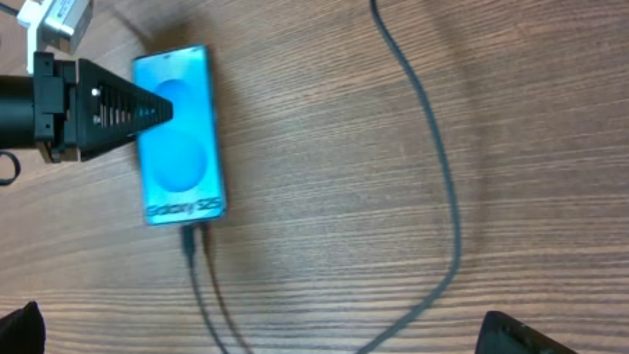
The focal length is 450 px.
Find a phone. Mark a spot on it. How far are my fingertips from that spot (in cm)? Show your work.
Where the fingertips would meet: pixel (258, 333), depth ≈ 9.5 cm
Phone: pixel (182, 181), depth ≈ 36.8 cm
Ahead = object depth - fingertip depth = 36.8 - 9.5 = 27.3 cm
Right of the fingertips ≈ -6.2 cm
Down from the fingertips ≈ -2.3 cm
Distance = √(ahead² + right² + down²) = √(27.3² + (-6.2)² + (-2.3)²) = 28.1 cm
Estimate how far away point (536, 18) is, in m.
0.261
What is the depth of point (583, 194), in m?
0.247
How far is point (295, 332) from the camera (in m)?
0.334
